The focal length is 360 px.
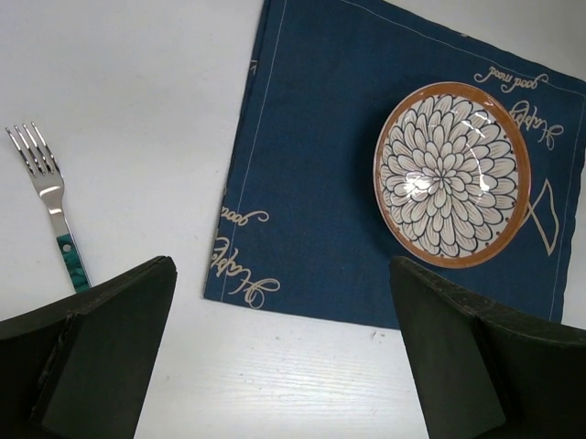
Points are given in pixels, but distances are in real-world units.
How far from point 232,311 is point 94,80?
10.08 inches

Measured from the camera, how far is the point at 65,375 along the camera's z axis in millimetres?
79

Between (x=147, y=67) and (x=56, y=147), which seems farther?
(x=147, y=67)

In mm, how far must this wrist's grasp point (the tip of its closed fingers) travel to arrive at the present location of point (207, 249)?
222

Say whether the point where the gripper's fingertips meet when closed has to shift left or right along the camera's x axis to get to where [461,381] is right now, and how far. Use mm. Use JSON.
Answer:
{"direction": "right", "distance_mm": 47}

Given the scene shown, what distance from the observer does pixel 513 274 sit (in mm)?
449

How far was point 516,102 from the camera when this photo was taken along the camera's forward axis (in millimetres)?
457

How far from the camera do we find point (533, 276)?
18.01 inches

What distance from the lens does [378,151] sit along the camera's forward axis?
1.206 ft

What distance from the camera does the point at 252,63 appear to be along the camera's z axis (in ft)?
1.212

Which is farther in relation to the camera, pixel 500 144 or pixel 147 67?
pixel 500 144

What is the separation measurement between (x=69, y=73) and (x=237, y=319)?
281 mm

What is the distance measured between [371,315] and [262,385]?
0.139 metres

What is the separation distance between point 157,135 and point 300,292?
21.2cm

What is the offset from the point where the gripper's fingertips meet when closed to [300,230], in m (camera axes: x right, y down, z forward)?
(0.011, -0.010, 0.230)

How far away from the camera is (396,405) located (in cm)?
40.9

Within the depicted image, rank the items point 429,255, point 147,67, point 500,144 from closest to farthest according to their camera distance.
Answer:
point 147,67 < point 429,255 < point 500,144

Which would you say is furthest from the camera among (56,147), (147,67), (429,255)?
(429,255)

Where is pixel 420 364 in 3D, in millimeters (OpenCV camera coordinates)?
(41, 45, 115)

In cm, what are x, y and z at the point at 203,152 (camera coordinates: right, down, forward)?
(-9.1, -7.2, 35.5)

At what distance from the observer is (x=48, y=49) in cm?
32.1

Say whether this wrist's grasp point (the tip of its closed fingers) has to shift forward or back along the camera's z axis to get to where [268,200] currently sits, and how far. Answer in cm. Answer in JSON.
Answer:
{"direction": "forward", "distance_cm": 22.1}

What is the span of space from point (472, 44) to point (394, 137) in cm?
17.7

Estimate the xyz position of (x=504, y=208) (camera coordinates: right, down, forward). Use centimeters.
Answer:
(24.9, -1.9, 42.3)

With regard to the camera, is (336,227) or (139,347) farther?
(336,227)

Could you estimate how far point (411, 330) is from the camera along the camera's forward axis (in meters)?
0.124

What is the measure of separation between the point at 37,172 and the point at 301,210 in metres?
0.246
